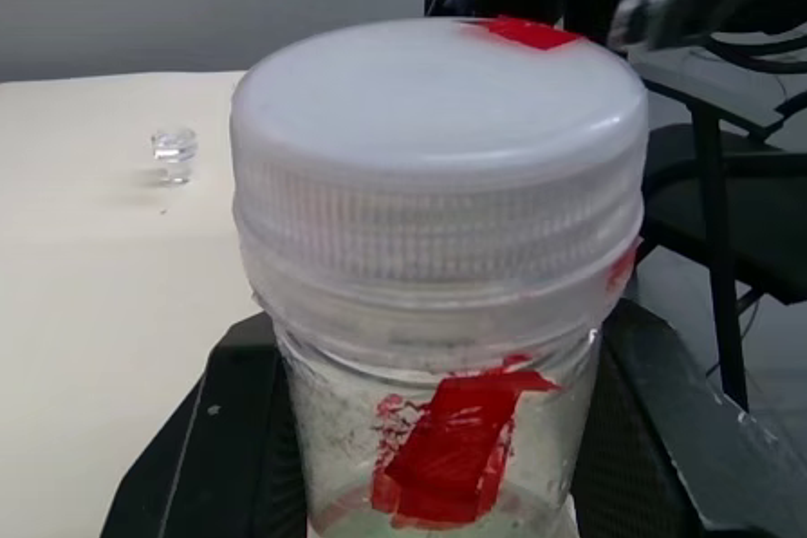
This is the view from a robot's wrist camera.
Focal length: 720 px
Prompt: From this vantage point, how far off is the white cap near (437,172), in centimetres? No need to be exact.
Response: Estimated at 5 centimetres.

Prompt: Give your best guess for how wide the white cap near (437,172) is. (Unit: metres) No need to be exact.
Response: 0.03 metres

